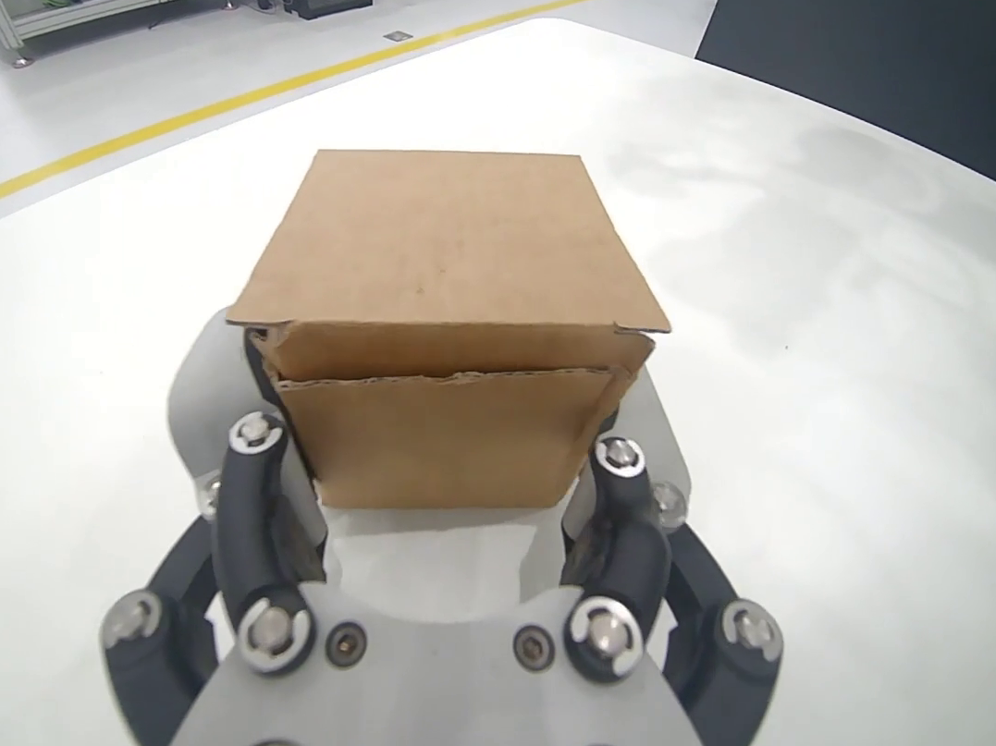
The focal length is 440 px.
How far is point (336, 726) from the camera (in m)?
0.049
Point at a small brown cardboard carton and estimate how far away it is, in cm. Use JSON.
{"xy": [448, 320], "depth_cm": 8.5}
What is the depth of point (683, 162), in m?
0.296
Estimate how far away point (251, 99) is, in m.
1.749
